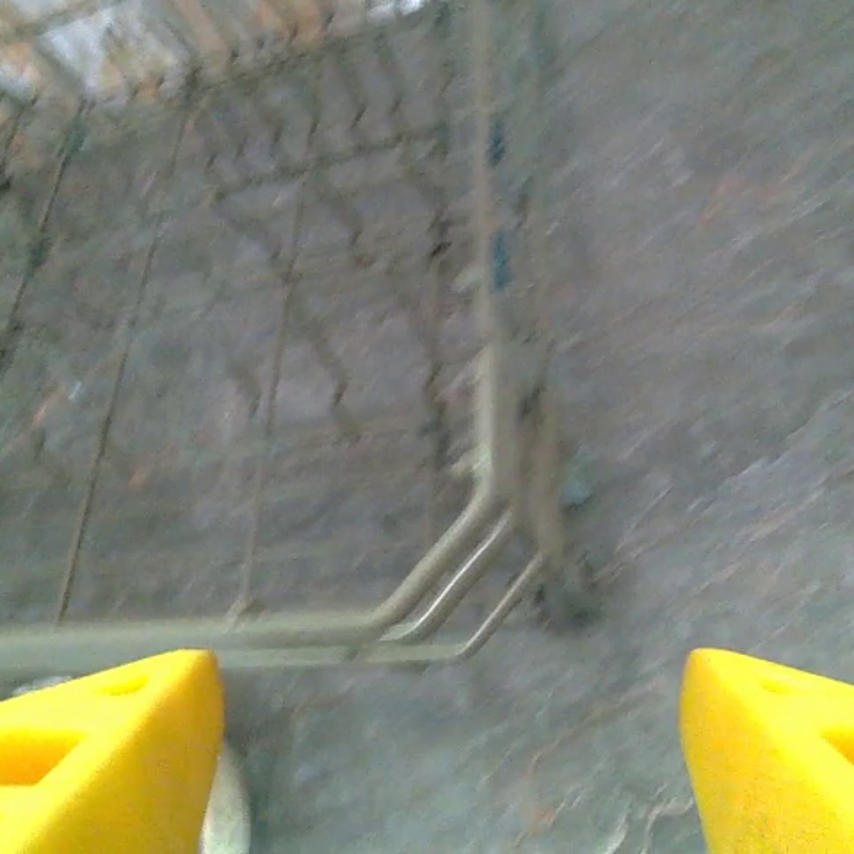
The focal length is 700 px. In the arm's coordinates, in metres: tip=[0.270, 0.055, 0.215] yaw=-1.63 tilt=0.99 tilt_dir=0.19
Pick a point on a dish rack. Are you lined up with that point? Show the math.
Dish rack: pixel (217, 360)
Where the gripper would land if it went straight down: (642, 752)
Offset right in the image ≈ -0.227 m
Offset up in the image ≈ 0.223 m
Image right, in the arm's axes = (cos(yaw), sin(yaw)) = (cos(-1.63), sin(-1.63)) = (-0.059, -0.998)
Image up, in the arm's axes = (-sin(yaw), cos(yaw)) = (0.998, -0.059)
Move = offset right × image right + offset up × image up = -0.227 × (-0.059, -0.998) + 0.223 × (0.998, -0.059) = (0.236, 0.213) m
New position = tip + move = (0.270, 0.055) + (0.236, 0.213) = (0.506, 0.268) m
Distance to move = √(0.236² + 0.213²) = 0.318 m
Lined up (within 0.02 m)? 0.318 ≥ 0.02, so no
